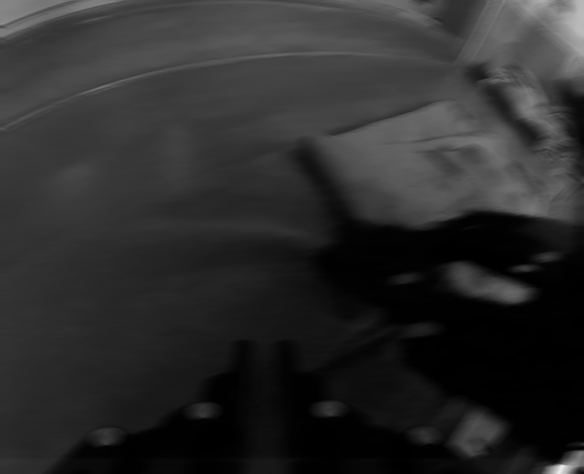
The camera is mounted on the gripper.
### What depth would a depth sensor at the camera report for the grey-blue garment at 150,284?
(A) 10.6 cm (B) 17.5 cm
B

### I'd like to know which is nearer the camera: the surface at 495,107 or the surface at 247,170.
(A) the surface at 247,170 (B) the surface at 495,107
A

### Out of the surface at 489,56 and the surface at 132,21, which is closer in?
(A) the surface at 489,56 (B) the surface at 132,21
B

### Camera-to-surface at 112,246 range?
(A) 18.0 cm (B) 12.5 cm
A

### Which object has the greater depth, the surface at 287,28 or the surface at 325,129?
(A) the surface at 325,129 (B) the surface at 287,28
B

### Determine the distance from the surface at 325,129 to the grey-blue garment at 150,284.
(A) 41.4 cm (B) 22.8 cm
B

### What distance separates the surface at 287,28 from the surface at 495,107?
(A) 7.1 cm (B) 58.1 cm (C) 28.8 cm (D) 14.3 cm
B

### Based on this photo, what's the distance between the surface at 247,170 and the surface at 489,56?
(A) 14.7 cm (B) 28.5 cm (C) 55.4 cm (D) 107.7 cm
D

